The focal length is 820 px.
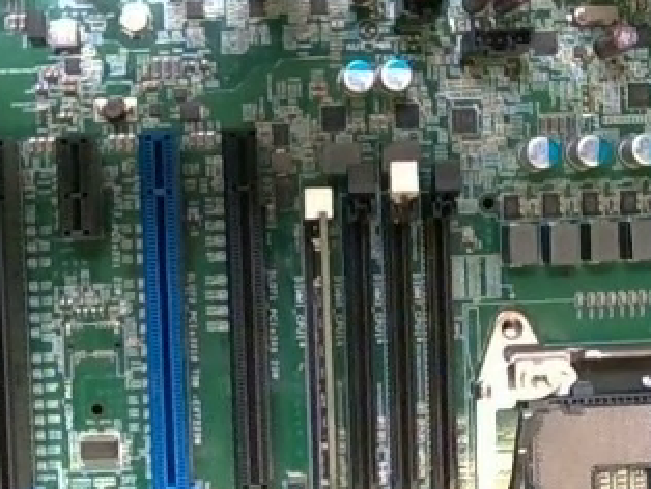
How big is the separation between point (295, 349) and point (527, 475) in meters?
0.068

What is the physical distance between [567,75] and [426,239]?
5.6 cm

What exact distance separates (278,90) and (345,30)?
0.076ft

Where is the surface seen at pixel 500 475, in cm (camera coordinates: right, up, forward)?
(4.5, -6.0, 21.4)

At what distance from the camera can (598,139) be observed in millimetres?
206

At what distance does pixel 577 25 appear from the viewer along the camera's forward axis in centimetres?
21.3

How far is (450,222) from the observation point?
20.7 centimetres

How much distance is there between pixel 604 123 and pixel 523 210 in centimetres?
3.1

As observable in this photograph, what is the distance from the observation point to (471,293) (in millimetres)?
214

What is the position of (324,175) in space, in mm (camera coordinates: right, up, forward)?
(0, 18, 206)

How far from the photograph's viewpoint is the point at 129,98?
0.676 feet

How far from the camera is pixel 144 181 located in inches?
7.80

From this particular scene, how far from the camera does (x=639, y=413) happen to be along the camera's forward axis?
0.216 metres

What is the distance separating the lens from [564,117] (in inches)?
8.43

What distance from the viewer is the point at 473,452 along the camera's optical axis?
8.43 inches

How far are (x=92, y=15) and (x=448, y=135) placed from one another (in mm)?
97

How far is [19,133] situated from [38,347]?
0.180ft

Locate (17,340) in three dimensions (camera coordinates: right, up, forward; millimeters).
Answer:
(-78, -24, 203)
